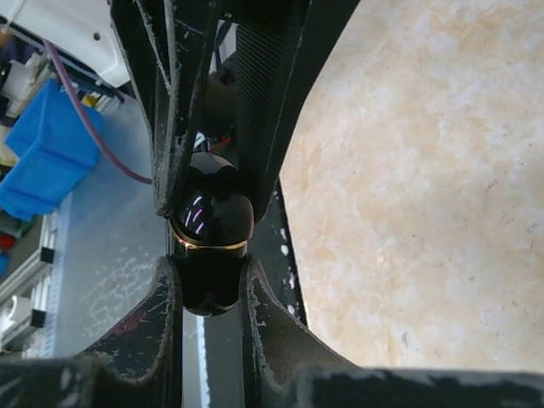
Depth check: which is nearer the camera, the point at [131, 341] or the point at [446, 49]?
a. the point at [131, 341]
b. the point at [446, 49]
Answer: a
closest to cam between the point at [282, 49] and the point at [373, 44]?
a. the point at [282, 49]
b. the point at [373, 44]
Answer: a
I want to know how far the point at [515, 224] is from the camera.
a. 65.8 cm
b. 143.1 cm
c. 311.2 cm
d. 30.3 cm
Answer: d
